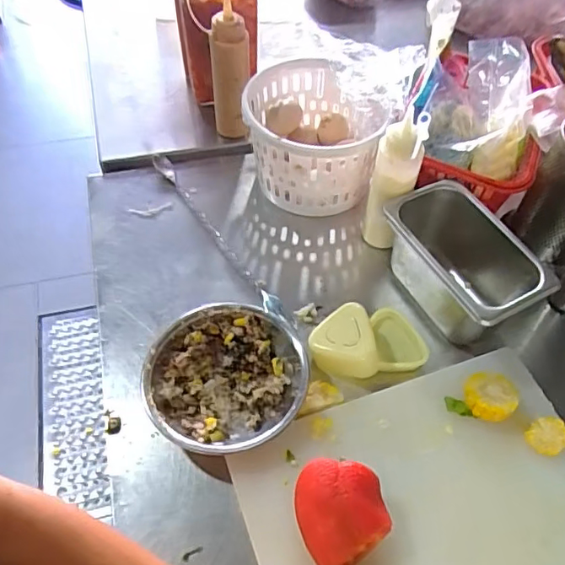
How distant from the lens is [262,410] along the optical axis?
52.3 cm

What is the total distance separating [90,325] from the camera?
1373 mm

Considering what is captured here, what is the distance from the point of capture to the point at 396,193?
577mm

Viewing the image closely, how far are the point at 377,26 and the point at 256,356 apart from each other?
729 mm

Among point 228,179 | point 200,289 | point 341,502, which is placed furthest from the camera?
point 228,179

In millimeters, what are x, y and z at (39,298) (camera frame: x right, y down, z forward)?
(-596, 39, 1383)

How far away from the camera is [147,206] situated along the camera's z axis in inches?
26.03

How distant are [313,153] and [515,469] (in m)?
0.367

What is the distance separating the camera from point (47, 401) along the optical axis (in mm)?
1292

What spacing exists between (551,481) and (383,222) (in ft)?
1.018

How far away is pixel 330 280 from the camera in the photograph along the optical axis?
619 mm

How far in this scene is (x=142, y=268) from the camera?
2.018 feet

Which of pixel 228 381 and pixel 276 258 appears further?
pixel 276 258

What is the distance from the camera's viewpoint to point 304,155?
58.3 cm

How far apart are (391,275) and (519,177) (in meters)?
0.175

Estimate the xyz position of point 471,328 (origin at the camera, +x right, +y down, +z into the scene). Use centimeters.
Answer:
(19.0, 4.6, 53.8)

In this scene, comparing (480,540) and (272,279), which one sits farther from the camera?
(272,279)

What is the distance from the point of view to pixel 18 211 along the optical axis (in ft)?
5.182

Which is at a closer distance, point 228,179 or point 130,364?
point 130,364

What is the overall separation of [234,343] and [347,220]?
222mm

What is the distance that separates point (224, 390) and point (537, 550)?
305 millimetres

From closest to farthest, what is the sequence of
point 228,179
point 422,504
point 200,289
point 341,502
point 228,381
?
point 341,502 < point 422,504 < point 228,381 < point 200,289 < point 228,179

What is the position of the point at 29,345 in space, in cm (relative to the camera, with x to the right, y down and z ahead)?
(-61.1, 15.3, 136.4)
